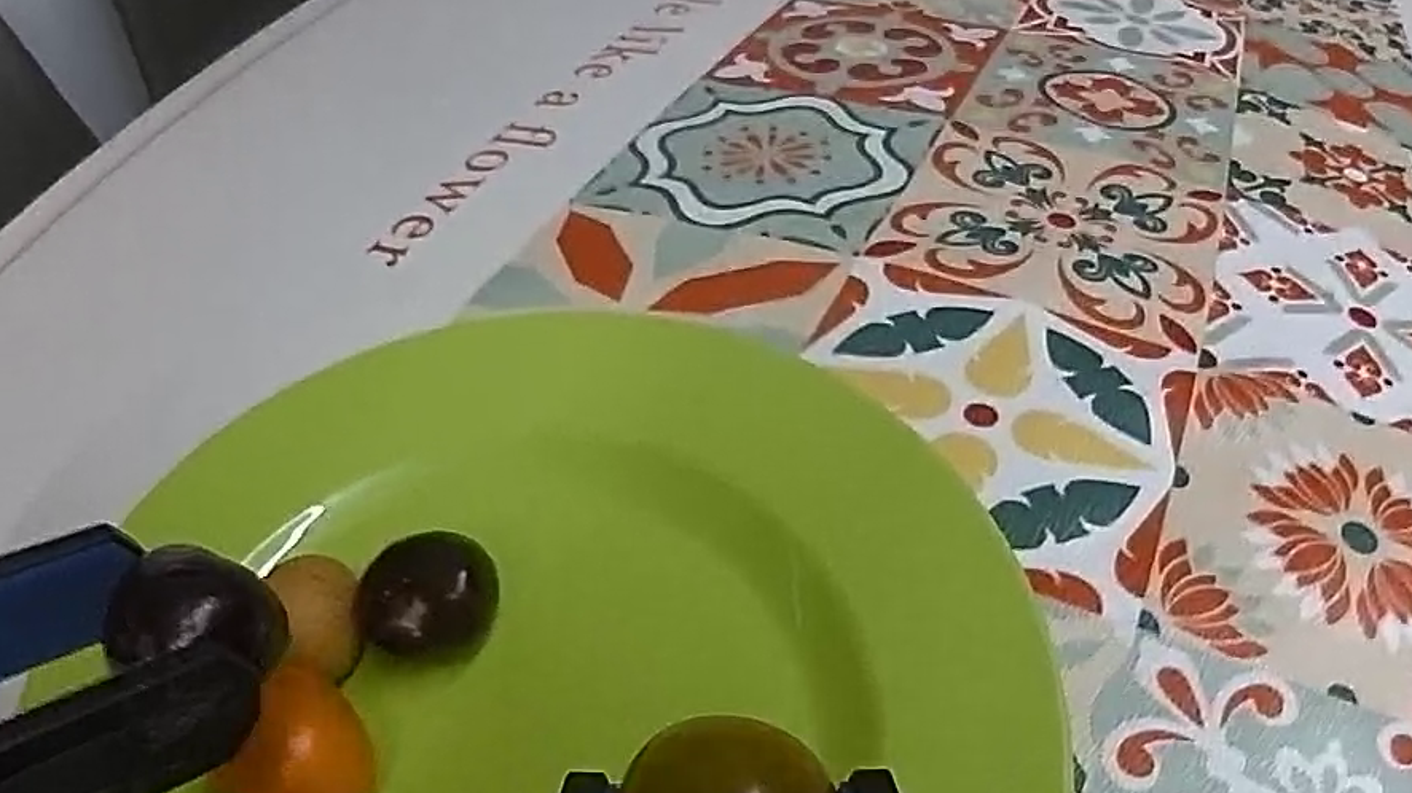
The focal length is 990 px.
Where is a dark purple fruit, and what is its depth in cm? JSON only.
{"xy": [434, 583], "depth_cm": 18.3}
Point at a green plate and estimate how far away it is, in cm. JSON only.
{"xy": [708, 526], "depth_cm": 20.8}
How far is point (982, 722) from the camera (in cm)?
16.5
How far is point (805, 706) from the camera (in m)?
0.184
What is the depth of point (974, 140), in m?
0.309
